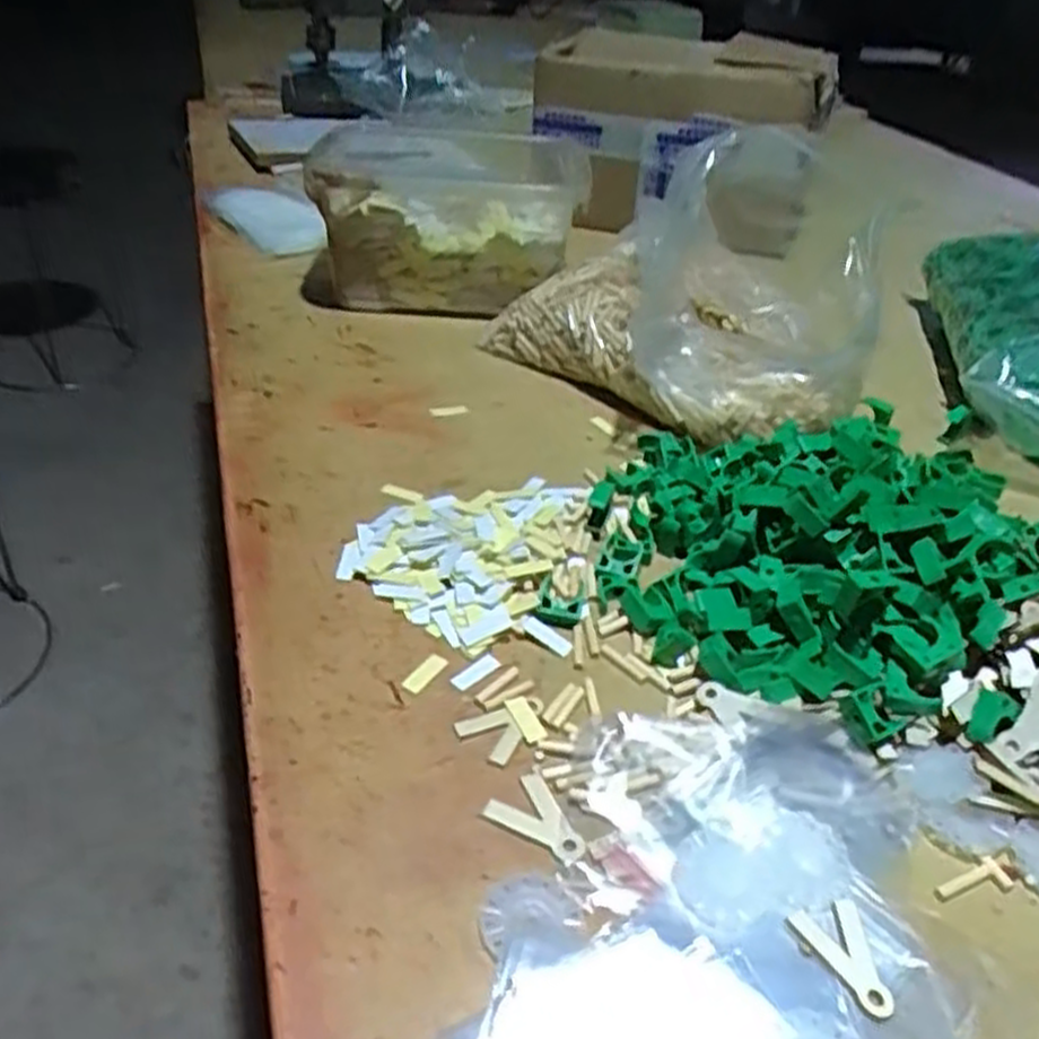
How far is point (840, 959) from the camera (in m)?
0.344
